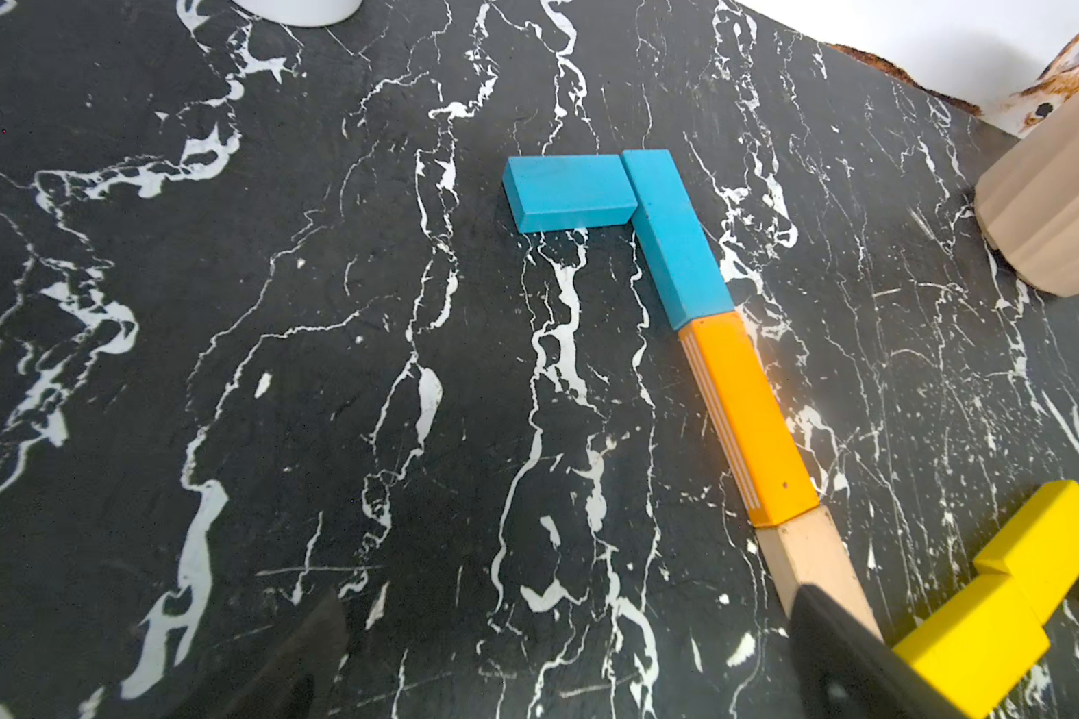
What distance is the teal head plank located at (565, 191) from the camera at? 0.213 meters
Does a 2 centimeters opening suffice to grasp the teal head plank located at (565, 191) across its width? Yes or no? no
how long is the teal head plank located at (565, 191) 0.061 meters
